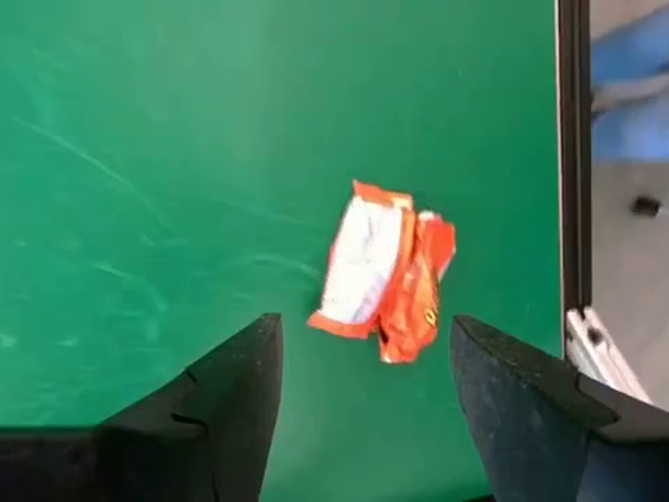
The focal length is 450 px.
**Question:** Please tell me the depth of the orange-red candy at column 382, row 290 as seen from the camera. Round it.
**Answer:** 0.22 metres

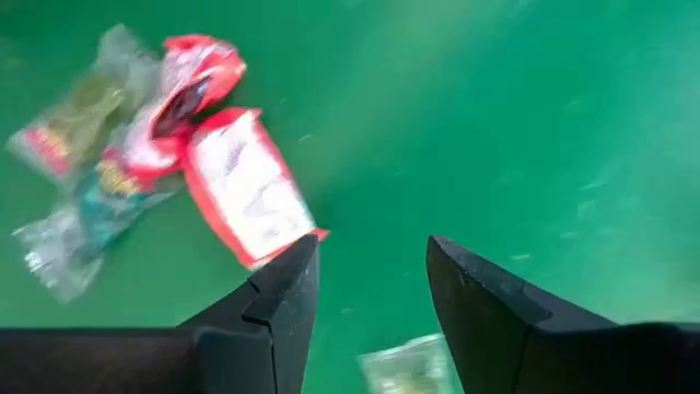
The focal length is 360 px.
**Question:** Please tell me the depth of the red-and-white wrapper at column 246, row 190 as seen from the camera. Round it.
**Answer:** 0.15 metres

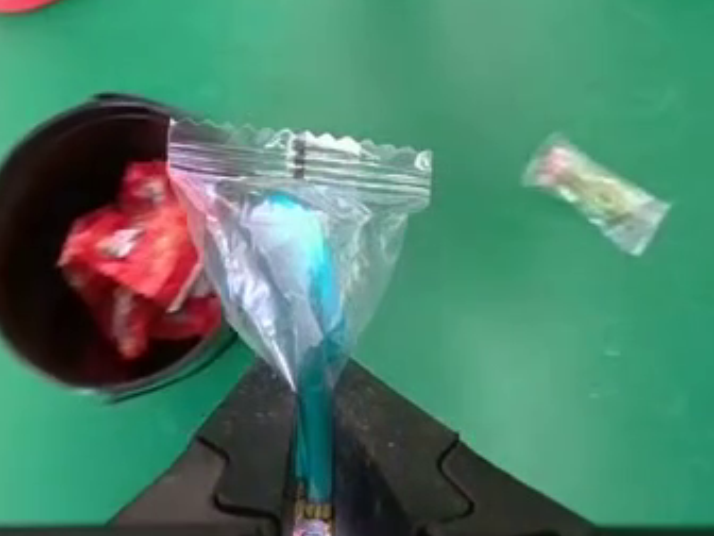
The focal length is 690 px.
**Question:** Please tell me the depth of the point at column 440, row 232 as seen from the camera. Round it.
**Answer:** 0.44 metres

